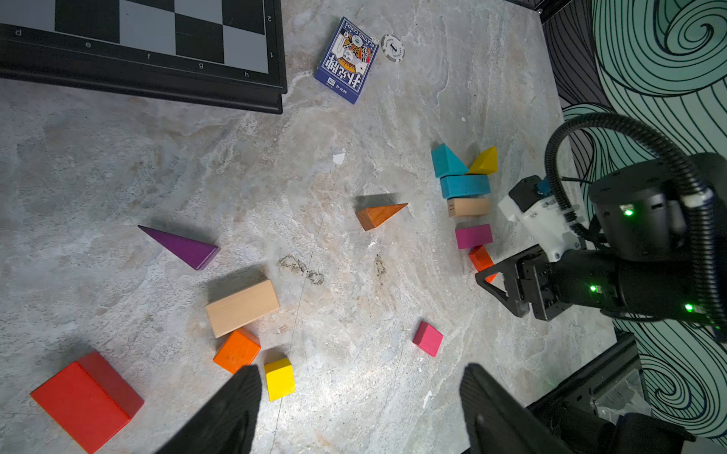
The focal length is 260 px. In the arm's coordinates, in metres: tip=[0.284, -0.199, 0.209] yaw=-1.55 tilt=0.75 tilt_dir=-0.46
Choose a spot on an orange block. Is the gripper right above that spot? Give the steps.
Orange block: pixel (238, 352)
Going straight down, the gripper lands at: (285, 314)
Offset right in the image ≈ -0.043 m
Offset up in the image ≈ -0.025 m
Image right, in the arm's axes = (cos(yaw), sin(yaw)) = (cos(-1.55), sin(-1.55)) = (0.021, -1.000)
Image up, in the arm's axes = (-sin(yaw), cos(yaw)) = (1.000, 0.021)
Move = offset right * image right + offset up * image up = -0.043 * (0.021, -1.000) + (-0.025) * (1.000, 0.021) = (-0.026, 0.042) m
New position = tip + move = (0.284, -0.199) + (-0.026, 0.042) = (0.258, -0.157) m
Distance to move = sqrt((-0.026)^2 + 0.042^2) = 0.049 m
Lined up (within 0.02 m)? 0.049 >= 0.02, so no
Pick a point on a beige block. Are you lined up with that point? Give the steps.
Beige block: pixel (238, 309)
Going straight down, the gripper lands at: (285, 314)
Offset right in the image ≈ -0.045 m
Offset up in the image ≈ 0.009 m
Image right, in the arm's axes = (cos(yaw), sin(yaw)) = (cos(-1.55), sin(-1.55)) = (0.021, -1.000)
Image up, in the arm's axes = (-sin(yaw), cos(yaw)) = (1.000, 0.021)
Move = offset right * image right + offset up * image up = -0.045 * (0.021, -1.000) + 0.009 * (1.000, 0.021) = (0.008, 0.045) m
New position = tip + move = (0.284, -0.199) + (0.008, 0.045) = (0.292, -0.154) m
Distance to move = sqrt(0.008^2 + 0.045^2) = 0.046 m
Lined up (within 0.02 m)? 0.046 >= 0.02, so no
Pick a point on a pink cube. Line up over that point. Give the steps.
Pink cube: pixel (428, 338)
Going straight down, the gripper lands at: (285, 314)
Offset right in the image ≈ 0.178 m
Offset up in the image ≈ -0.035 m
Image right, in the arm's axes = (cos(yaw), sin(yaw)) = (cos(-1.55), sin(-1.55)) = (0.021, -1.000)
Image up, in the arm's axes = (-sin(yaw), cos(yaw)) = (1.000, 0.021)
Move = offset right * image right + offset up * image up = 0.178 * (0.021, -1.000) + (-0.035) * (1.000, 0.021) = (-0.031, -0.179) m
New position = tip + move = (0.284, -0.199) + (-0.031, -0.179) = (0.253, -0.378) m
Distance to move = sqrt((-0.031)^2 + (-0.179)^2) = 0.182 m
Lined up to begin with (within 0.02 m)? 0.182 >= 0.02, so no
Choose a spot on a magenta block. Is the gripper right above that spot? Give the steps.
Magenta block: pixel (198, 252)
Going straight down, the gripper lands at: (285, 314)
Offset right in the image ≈ -0.082 m
Offset up in the image ≈ 0.057 m
Image right, in the arm's axes = (cos(yaw), sin(yaw)) = (cos(-1.55), sin(-1.55)) = (0.021, -1.000)
Image up, in the arm's axes = (-sin(yaw), cos(yaw)) = (1.000, 0.021)
Move = offset right * image right + offset up * image up = -0.082 * (0.021, -1.000) + 0.057 * (1.000, 0.021) = (0.055, 0.083) m
New position = tip + move = (0.284, -0.199) + (0.055, 0.083) = (0.339, -0.116) m
Distance to move = sqrt(0.055^2 + 0.083^2) = 0.100 m
Lined up (within 0.02 m)? 0.100 >= 0.02, so no
